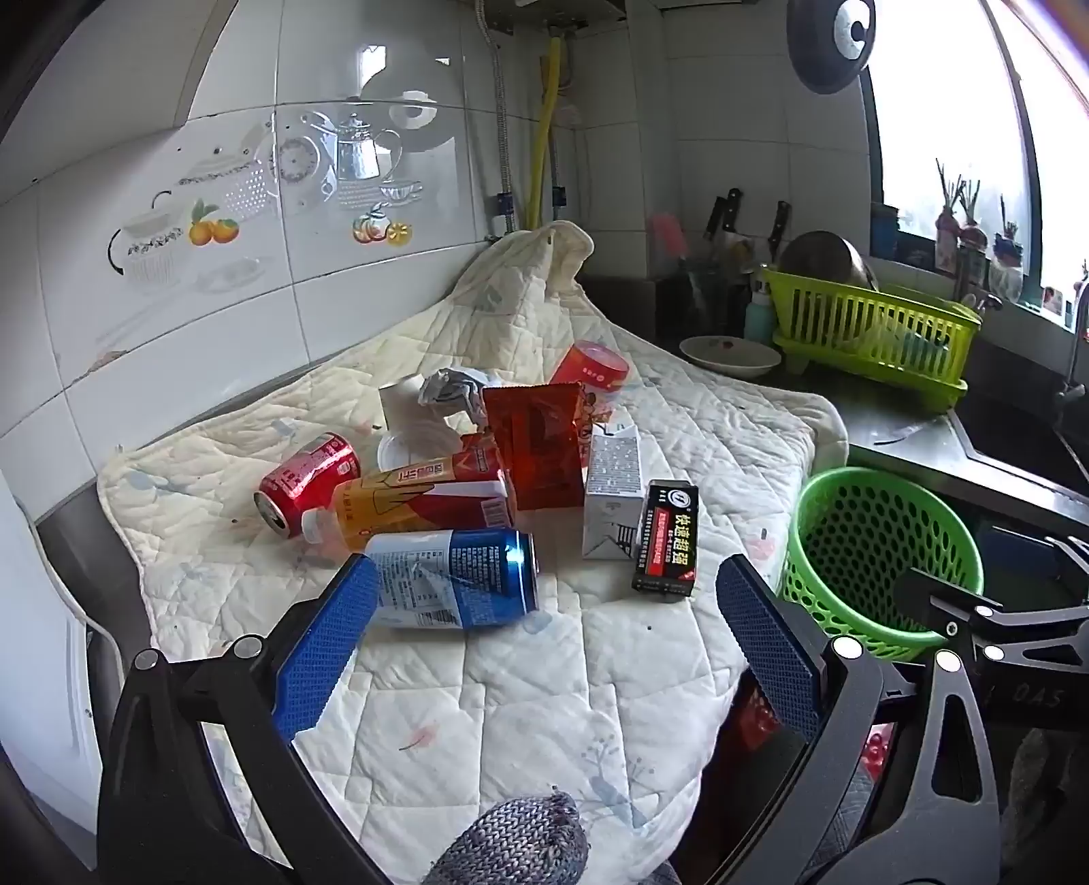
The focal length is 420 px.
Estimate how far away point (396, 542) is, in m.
0.249
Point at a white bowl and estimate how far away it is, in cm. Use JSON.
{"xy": [739, 351], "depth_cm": 72.0}
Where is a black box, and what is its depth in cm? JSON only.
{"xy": [671, 515], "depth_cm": 32.5}
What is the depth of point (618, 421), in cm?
51.0
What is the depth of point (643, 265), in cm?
82.5
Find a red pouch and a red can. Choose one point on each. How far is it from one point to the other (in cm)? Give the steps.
Red pouch: pixel (535, 422), depth ≈ 36.1 cm
Red can: pixel (304, 483), depth ≈ 34.3 cm
Difference in the image plane ≈ 22.3 cm
Depth difference = 36.1 − 34.3 = 1.8 cm
Total distance = √(difference in the image plane² + depth difference²) = √(22.3² + 1.8²) = 22.4 cm
